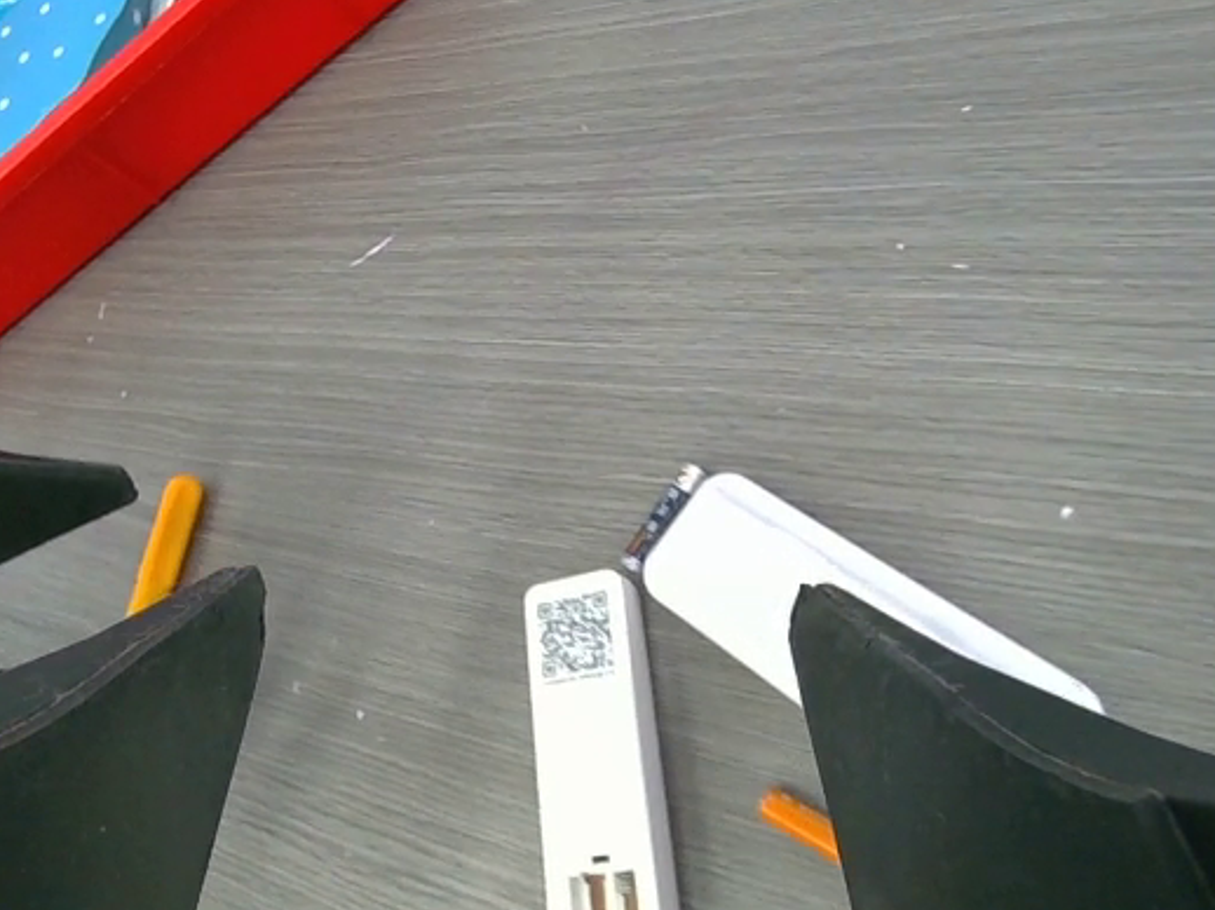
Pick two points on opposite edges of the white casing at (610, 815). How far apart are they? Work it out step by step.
Actual size ≈ 3.7 cm
Edges: (543, 823), (665, 809)
Size in the image = √((665 − 543)² + (823 − 809)²) = 123 px
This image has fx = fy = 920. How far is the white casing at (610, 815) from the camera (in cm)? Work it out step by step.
Distance from the camera = focal length × actual size ÷ size in the image = 920 × 3.7 ÷ 123 = 27.7 cm
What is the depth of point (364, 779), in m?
0.336
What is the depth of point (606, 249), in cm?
37.0
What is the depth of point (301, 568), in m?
0.383
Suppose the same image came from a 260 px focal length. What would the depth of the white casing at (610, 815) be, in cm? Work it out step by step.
Distance from the camera = focal length × actual size ÷ size in the image = 260 × 3.7 ÷ 123 = 7.8 cm
